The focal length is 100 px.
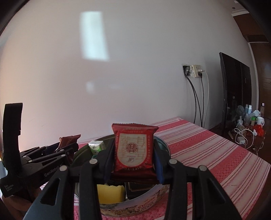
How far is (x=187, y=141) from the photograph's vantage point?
37.9 centimetres

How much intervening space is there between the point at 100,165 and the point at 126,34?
2.197ft

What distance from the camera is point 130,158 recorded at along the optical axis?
9.2 cm

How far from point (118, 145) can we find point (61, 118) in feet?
1.928

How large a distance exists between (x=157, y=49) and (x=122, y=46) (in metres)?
0.222

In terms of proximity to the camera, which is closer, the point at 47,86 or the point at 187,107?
the point at 47,86

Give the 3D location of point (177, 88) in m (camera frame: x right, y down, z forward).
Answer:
(0.306, -0.186, 0.644)

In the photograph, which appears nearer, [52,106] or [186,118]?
[52,106]

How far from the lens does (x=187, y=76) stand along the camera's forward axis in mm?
638

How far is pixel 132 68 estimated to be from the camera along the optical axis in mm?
548

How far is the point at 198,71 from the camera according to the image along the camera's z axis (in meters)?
0.653

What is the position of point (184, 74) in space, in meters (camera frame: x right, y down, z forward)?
(0.369, -0.300, 0.633)

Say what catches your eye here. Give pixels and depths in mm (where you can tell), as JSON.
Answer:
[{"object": "red wedding biscuit packet", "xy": [134, 149], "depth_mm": 97}, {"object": "green-and-white pack", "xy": [96, 146]}, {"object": "dark screen", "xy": [237, 91]}]

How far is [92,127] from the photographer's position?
22.66 inches

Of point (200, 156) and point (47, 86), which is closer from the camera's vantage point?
point (200, 156)

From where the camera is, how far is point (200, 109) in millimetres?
722

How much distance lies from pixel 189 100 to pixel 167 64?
312 mm

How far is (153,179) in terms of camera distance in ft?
0.277
